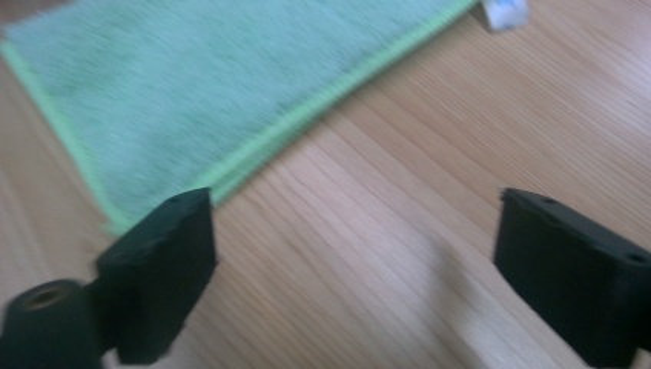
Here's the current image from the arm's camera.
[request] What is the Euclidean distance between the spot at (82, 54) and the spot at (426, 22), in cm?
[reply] 16.5 cm
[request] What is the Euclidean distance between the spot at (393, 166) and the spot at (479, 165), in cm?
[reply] 3.5 cm
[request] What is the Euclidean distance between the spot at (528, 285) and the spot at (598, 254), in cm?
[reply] 2.1 cm
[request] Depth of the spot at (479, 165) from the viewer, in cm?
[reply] 13.5 cm
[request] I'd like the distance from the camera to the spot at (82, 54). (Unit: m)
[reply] 0.157 m
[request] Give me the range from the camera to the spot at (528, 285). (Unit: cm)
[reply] 7.9 cm
